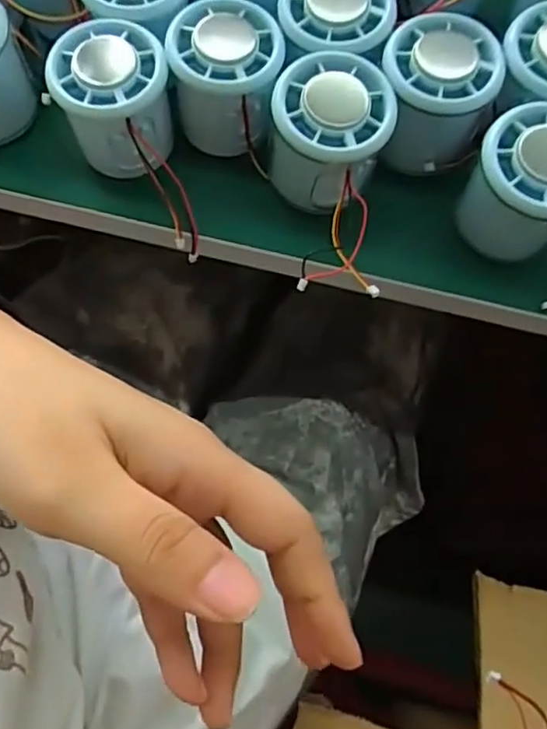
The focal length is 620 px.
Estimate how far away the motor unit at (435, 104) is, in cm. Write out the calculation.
Opposite edges: (442, 12), (442, 171)
True size ~ 8.0 cm
Size in pixels = 171 - 12 = 159 px
Distance = focal length * true size / size in pixels = 620 * 8.0 / 159 = 31.2 cm
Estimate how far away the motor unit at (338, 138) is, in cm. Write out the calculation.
Opposite edges: (327, 51), (327, 214)
True size ~ 8.0 cm
Size in pixels = 214 - 51 = 163 px
Distance = focal length * true size / size in pixels = 620 * 8.0 / 163 = 30.4 cm
